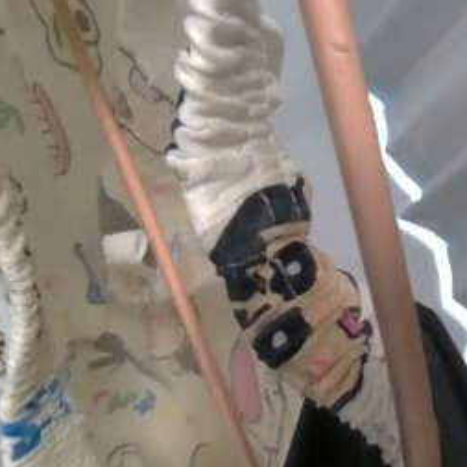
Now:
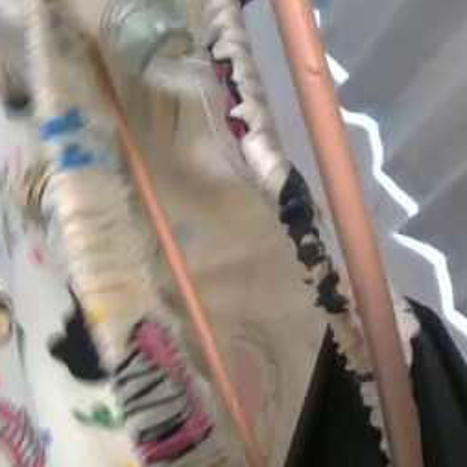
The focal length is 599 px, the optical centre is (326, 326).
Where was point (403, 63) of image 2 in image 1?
[412, 44]
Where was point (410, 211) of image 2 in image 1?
[413, 195]
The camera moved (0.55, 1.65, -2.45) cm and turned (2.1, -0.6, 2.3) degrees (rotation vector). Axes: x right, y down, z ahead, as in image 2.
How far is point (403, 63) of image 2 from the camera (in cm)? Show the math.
Same point in image 1: (412, 44)
Lens distortion: small
With the camera's turn undone = (412, 44) rotated by (-2.1, 0.6, -2.3) degrees = (406, 67)
Parallax in y = 67 - 63 = 4 px, too small to triangulate
Depth ≈ 147.1 cm
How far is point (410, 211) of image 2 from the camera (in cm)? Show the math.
Same point in image 1: (413, 195)
Lens distortion: small
With the camera's turn undone = (413, 195) rotated by (-2.1, 0.6, -2.3) degrees = (414, 214)
Parallax in x = 414 - 410 = 4 px, too small to triangulate
Depth ≈ 159.0 cm
